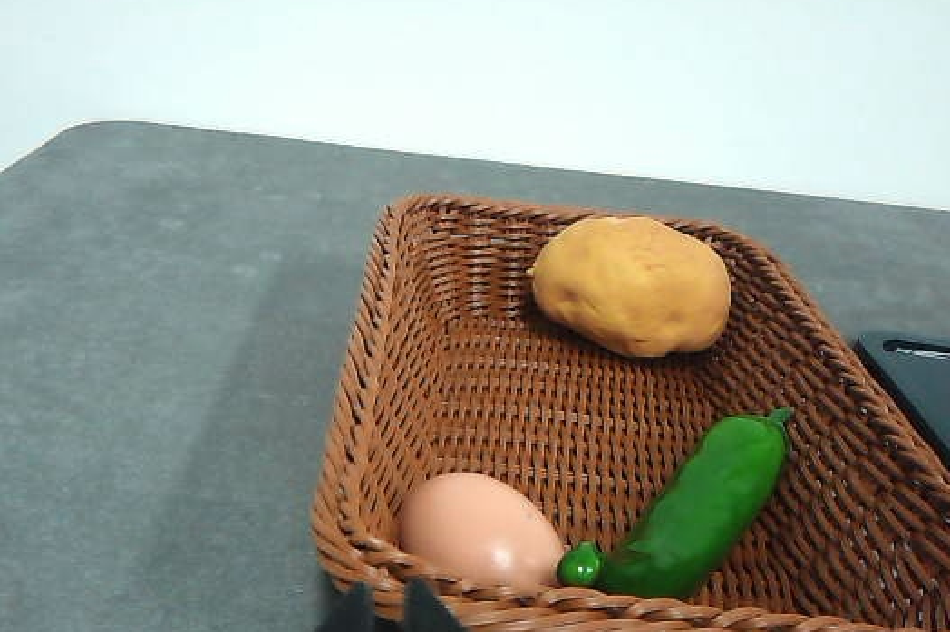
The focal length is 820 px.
(1) 200 millimetres wide hole, the orange-yellow rounded fruit pass or not
True or false?
Solution: True
(2) Length of the orange-yellow rounded fruit? Roughly is fine.
Solution: 92 millimetres
(3) What distance is there between the pale egg @ (x=483, y=533) and the green pepper @ (x=697, y=502)? Roughly is fine.
Solution: 84 millimetres
(4) How far does the wicker basket lie from the point of view of this shot? Roughly is fine.
Solution: 327 millimetres
(5) The orange-yellow rounded fruit @ (x=630, y=287) from the wicker basket @ (x=394, y=319), distance? Roughly is fine.
Solution: 117 millimetres
(6) What's the distance to the pale egg from the camera position? Roughly is fine.
Solution: 240 millimetres
